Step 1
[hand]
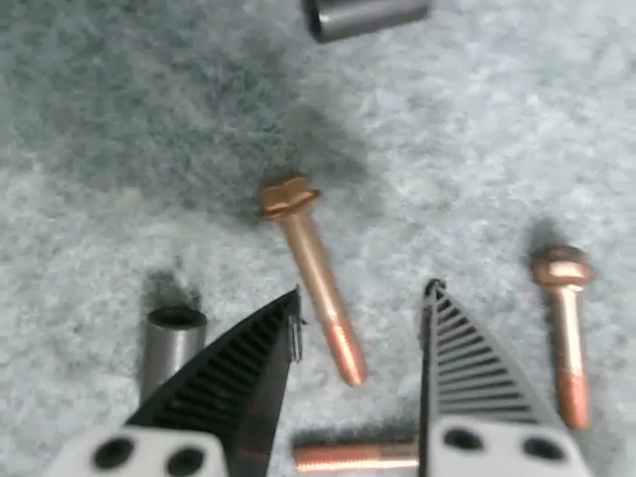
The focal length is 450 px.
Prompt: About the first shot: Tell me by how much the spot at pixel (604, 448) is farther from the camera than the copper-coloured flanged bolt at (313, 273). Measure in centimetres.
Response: 4.3

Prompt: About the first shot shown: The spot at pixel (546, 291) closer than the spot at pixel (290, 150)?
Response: no

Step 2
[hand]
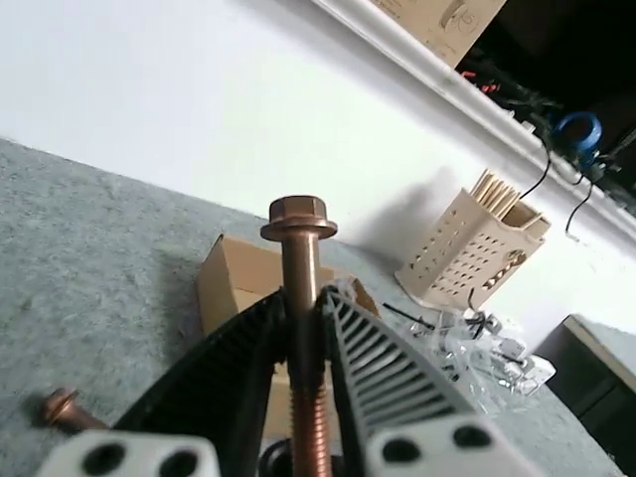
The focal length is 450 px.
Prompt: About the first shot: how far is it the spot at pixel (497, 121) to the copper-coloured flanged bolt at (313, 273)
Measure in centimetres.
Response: 8.3

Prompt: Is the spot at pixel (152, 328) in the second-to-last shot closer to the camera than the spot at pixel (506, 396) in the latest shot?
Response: yes

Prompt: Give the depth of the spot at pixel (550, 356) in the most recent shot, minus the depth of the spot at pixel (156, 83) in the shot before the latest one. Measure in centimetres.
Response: 87.7

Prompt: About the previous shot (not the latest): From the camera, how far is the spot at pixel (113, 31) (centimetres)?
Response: 12.9

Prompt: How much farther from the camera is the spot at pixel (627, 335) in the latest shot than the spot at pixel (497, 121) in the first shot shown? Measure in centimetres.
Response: 94.1

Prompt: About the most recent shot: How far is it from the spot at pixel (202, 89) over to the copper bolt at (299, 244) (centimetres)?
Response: 38.4

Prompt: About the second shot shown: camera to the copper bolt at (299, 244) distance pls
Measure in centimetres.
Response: 11.2

